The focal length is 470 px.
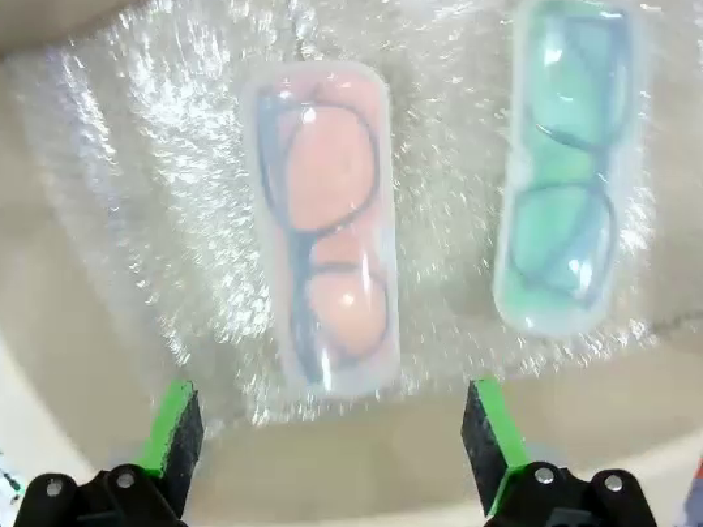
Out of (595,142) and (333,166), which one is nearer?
(595,142)

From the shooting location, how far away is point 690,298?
0.761 ft

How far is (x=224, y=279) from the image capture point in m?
0.245

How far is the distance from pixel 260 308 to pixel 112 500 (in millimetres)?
170

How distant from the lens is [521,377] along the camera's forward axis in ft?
0.824

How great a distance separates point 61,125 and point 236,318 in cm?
13.9

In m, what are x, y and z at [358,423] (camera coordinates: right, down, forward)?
(0.004, 0.090, 0.257)

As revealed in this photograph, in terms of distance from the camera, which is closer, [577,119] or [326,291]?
[577,119]

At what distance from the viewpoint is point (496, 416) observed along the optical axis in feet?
0.381

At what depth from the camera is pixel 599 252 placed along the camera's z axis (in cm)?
20.4

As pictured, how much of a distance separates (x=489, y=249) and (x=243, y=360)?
0.150 metres

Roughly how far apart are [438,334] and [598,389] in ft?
0.309

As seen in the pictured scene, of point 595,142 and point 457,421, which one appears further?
point 457,421

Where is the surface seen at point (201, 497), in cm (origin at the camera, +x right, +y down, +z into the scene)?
(-8.3, 13.0, 23.2)

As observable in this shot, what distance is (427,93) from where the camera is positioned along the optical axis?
0.203 metres

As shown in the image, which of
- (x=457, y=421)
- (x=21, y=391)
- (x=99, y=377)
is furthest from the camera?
(x=457, y=421)

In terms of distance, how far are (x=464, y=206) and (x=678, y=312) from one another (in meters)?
0.153

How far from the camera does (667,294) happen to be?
0.771 feet

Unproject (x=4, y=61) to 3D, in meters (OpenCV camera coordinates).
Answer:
(-0.155, -0.093, 0.158)

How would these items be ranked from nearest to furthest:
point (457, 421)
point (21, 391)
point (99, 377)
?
1. point (21, 391)
2. point (99, 377)
3. point (457, 421)

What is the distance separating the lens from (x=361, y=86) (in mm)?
203

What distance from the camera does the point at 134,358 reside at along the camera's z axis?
0.231m

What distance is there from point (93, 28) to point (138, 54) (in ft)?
0.092
